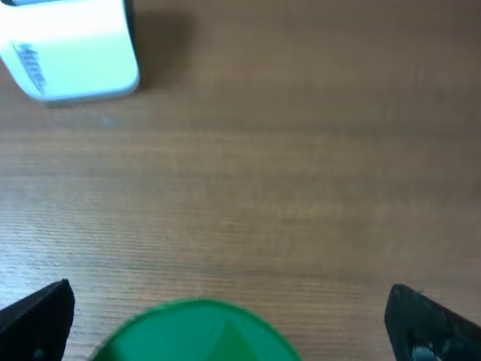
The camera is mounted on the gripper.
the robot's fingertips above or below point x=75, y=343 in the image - above
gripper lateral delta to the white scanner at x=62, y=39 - 4 in to the left
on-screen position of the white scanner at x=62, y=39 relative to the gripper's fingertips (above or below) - above
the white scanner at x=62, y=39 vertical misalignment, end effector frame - 3 in up
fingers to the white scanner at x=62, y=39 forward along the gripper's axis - 6 in
